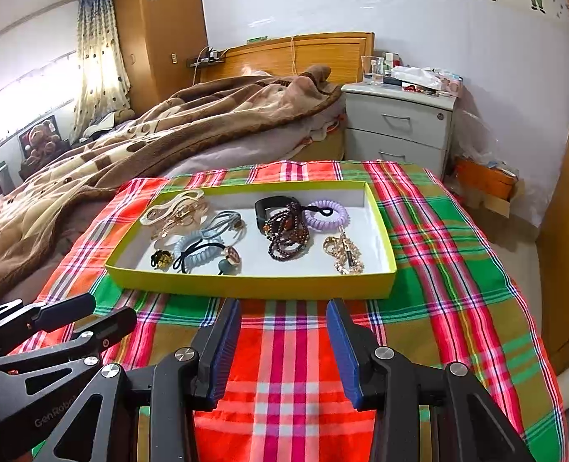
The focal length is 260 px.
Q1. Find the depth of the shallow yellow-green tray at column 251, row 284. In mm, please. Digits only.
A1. 200

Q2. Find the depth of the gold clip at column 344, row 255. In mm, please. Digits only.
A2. 245

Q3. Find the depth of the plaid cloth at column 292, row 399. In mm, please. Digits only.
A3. 146

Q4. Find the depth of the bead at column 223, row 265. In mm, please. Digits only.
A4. 236

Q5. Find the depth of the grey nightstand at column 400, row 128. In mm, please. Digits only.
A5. 766

